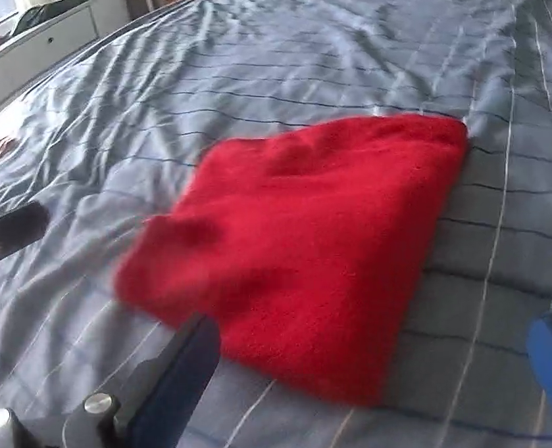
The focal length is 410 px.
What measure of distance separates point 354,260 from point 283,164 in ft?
0.43

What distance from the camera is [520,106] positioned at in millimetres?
357

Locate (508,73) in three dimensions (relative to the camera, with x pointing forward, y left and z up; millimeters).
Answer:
(416, -280, 189)

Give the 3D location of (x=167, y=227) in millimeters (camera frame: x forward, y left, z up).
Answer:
(284, 78, -3)

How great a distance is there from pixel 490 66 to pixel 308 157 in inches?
11.93

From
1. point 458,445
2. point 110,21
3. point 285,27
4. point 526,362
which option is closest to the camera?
point 458,445

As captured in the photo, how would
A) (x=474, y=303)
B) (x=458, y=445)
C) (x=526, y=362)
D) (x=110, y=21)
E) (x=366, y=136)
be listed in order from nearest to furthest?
(x=458, y=445) → (x=526, y=362) → (x=474, y=303) → (x=366, y=136) → (x=110, y=21)

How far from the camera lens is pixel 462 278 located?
0.775ft

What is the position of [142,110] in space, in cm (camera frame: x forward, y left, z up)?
(53.2, 19.3, 15.3)

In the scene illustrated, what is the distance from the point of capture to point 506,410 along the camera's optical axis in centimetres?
16.9

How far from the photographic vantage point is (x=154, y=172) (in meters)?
0.40

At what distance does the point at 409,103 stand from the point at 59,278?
388 millimetres

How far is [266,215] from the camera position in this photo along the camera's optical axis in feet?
0.91

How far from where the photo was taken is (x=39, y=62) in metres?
1.77

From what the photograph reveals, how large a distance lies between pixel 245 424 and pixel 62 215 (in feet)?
1.02

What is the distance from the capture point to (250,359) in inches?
8.51

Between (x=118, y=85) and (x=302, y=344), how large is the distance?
0.62 metres

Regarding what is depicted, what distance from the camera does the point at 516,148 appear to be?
0.31 m

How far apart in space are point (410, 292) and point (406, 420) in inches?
3.12

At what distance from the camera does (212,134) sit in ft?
1.44

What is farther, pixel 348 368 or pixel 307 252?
pixel 307 252

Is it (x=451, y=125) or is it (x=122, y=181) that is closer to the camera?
(x=451, y=125)

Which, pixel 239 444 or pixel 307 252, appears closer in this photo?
pixel 239 444
